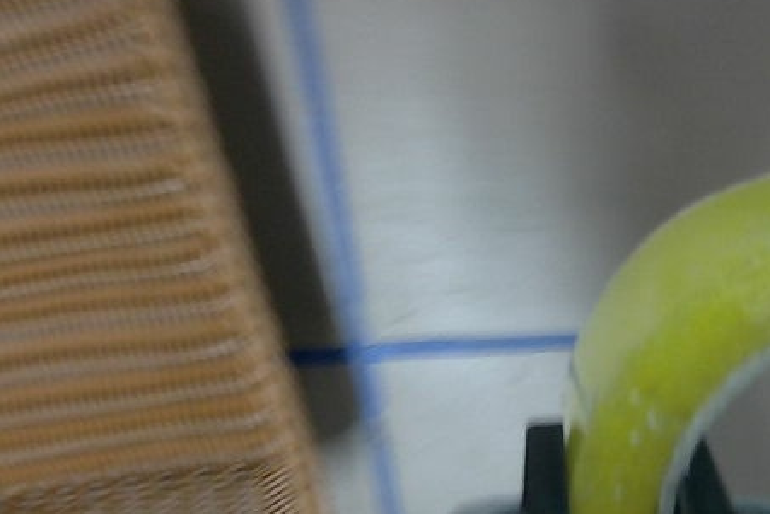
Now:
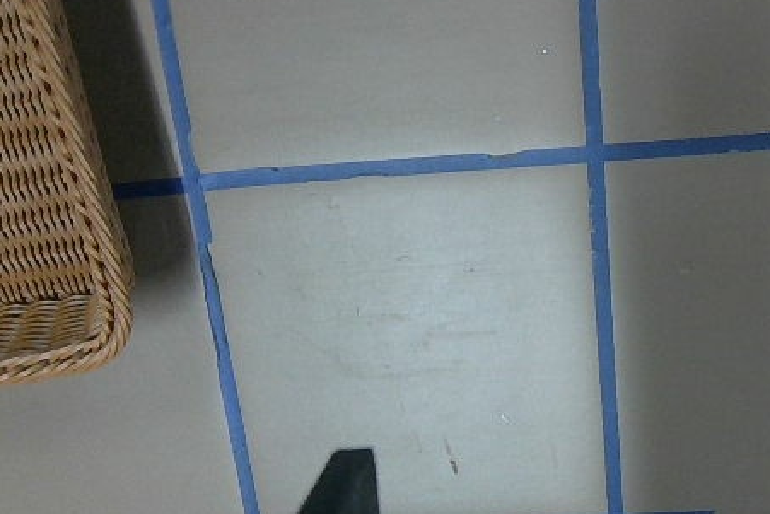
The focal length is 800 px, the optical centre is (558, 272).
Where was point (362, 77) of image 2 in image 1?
[567, 240]
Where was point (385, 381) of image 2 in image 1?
out of view
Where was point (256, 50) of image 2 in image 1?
[447, 208]
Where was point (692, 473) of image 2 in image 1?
out of view
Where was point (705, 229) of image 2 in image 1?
out of view
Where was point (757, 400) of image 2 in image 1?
out of view
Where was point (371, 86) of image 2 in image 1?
[576, 249]
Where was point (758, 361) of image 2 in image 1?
out of view
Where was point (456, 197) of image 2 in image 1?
hidden
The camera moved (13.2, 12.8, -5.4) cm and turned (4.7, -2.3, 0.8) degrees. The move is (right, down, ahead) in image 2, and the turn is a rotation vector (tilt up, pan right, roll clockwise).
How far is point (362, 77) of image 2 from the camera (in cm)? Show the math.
In image 1: (567, 240)
Lens distortion: small
Without the rotation = (567, 240) rotated by (-4.7, 2.3, -0.8) degrees = (599, 305)
Parallax in x = 599 - 362 = 237 px
Pixels from centre = 599 - 558 = 41 px
Depth = (focal length * move right - pixels from centre * move ahead) / parallax = (800 * 13.2 - 41 * (-5.4)) / 237 = (10560 - (-221.4)) / 237 = 10781.4 / 237 = 45.5 cm
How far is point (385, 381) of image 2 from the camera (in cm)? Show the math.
In image 1: out of view, so can't triangulate
Depth: about 50.2 cm
